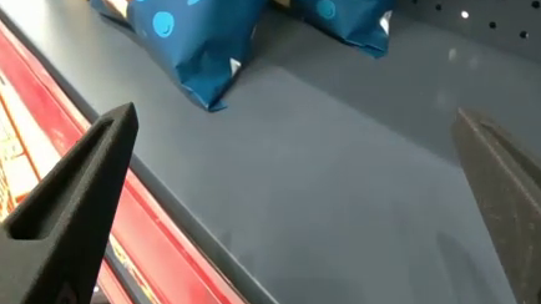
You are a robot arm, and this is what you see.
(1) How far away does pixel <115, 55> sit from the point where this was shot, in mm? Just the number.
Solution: 329
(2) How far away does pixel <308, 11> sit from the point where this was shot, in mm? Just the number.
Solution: 351
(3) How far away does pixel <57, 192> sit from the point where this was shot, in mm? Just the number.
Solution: 89
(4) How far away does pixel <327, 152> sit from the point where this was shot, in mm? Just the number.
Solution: 251
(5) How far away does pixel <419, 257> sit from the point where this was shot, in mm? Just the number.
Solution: 198
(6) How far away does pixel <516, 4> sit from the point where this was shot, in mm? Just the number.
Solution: 327
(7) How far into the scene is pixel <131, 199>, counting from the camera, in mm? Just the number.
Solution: 254
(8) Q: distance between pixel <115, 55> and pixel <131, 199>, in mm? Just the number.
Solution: 138
